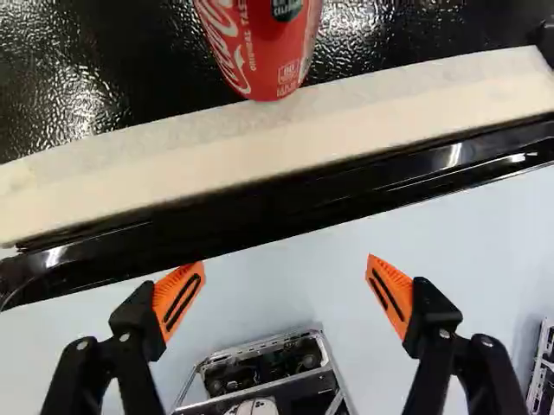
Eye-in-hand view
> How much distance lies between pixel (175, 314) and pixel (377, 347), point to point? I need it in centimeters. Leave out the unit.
111.1
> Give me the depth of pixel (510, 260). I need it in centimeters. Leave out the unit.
100.6
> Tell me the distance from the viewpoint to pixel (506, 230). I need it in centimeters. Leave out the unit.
100.7
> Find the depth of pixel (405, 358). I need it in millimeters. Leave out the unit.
961
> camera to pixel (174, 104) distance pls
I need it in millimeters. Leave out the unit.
133
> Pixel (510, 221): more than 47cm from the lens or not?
yes
